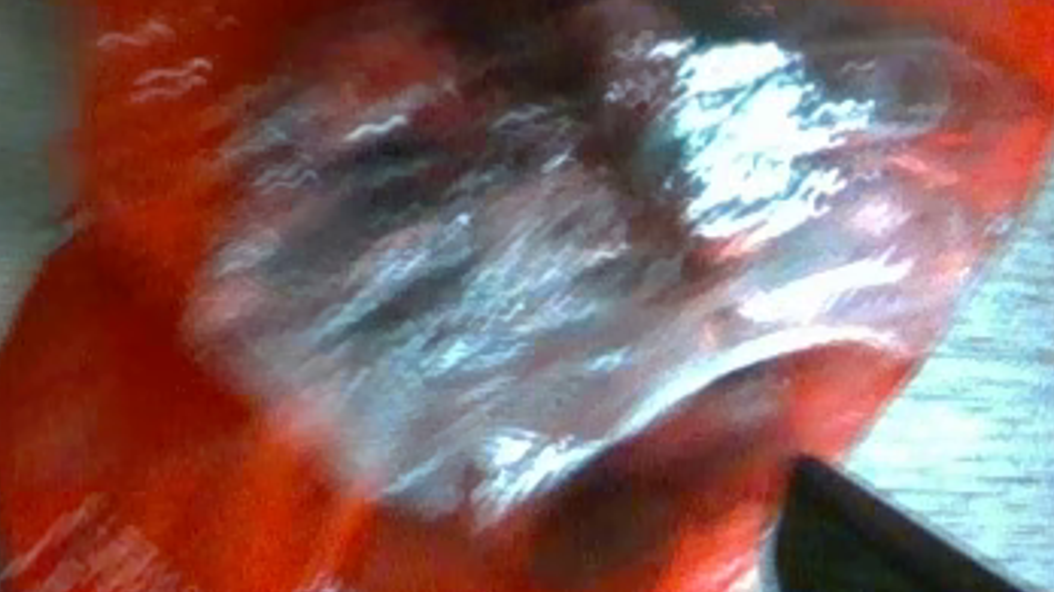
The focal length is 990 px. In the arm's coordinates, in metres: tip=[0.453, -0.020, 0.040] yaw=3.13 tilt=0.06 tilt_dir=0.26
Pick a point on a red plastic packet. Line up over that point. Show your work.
Red plastic packet: pixel (250, 587)
Where the gripper would land: (386, 443)
Gap right in the image ≈ -0.014 m
Gap up in the image ≈ -0.014 m
Image right, in the arm's axes = (cos(yaw), sin(yaw)) = (cos(3.13), sin(3.13)) = (-1.000, 0.012)
Image up, in the arm's axes = (-sin(yaw), cos(yaw)) = (-0.012, -1.000)
Move = gap right * image right + gap up * image up = -0.014 * (-1.000, 0.012) + (-0.014) * (-0.012, -1.000) = (0.014, 0.014) m
Goal = tip + move = (0.453, -0.020) + (0.014, 0.014) = (0.467, -0.006) m
Length of the move = sqrt(0.014^2 + 0.014^2) = 0.01980 m
Lined up before moving (within 0.02 m)? 0.01980 < 0.02, so yes
